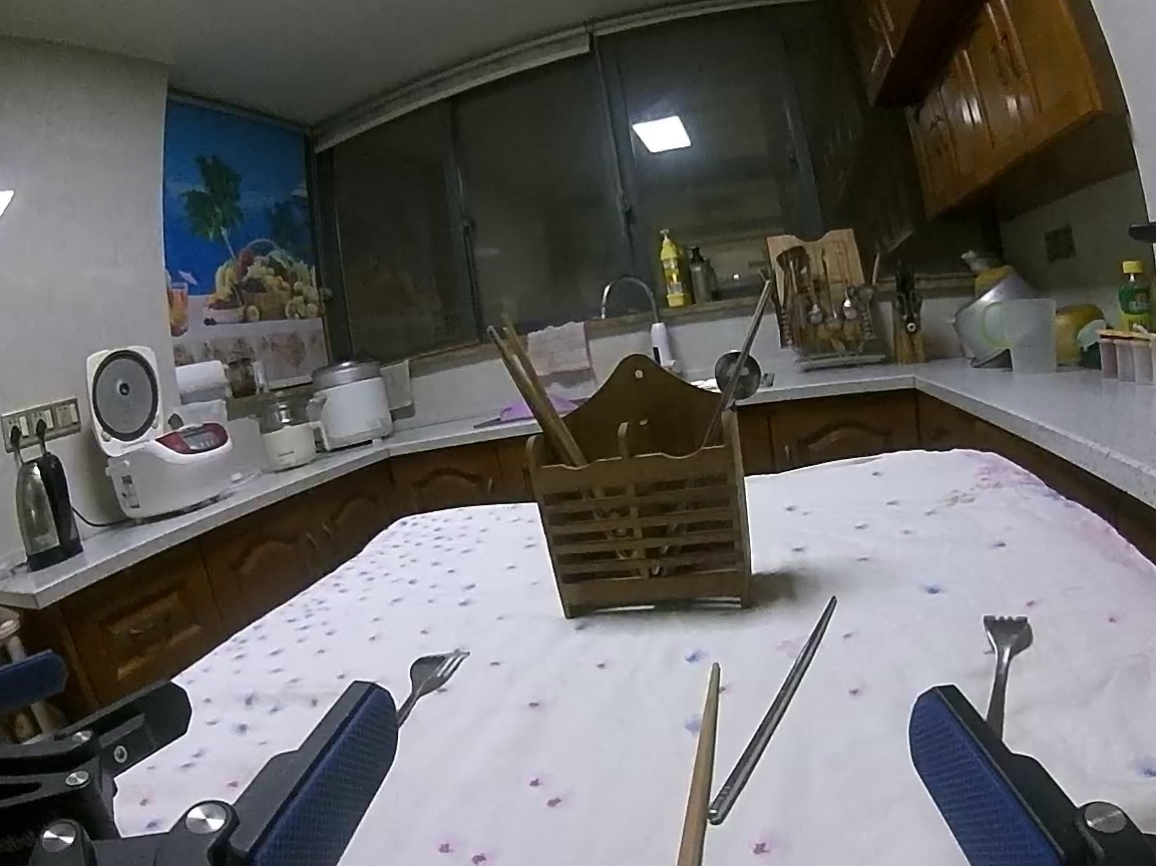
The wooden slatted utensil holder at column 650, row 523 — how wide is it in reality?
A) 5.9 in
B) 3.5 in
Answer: A
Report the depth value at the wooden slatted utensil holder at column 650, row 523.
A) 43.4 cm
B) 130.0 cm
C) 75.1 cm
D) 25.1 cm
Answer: A
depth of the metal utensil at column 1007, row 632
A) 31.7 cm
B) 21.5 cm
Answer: A
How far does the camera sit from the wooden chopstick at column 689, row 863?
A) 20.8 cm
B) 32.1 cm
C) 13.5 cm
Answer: A
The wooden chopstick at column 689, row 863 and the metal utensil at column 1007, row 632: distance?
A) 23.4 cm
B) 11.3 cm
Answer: A
